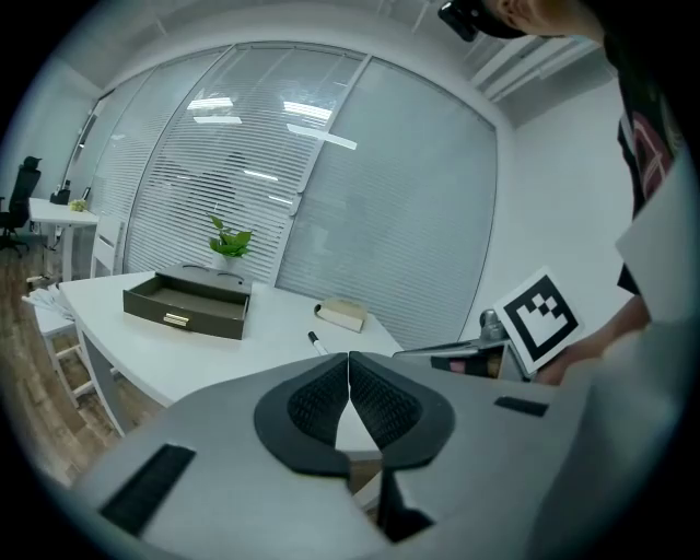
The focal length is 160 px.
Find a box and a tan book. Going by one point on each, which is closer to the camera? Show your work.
Box: pixel (210, 306), depth ≈ 31.3 cm
Tan book: pixel (346, 314), depth ≈ 50.6 cm
Comparison: 31.3 < 50.6
Closer to the camera: box
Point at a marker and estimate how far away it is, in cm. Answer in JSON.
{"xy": [312, 337], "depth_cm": 35.3}
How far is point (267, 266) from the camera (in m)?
0.68
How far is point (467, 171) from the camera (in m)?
0.78
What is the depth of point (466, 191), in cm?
79.5
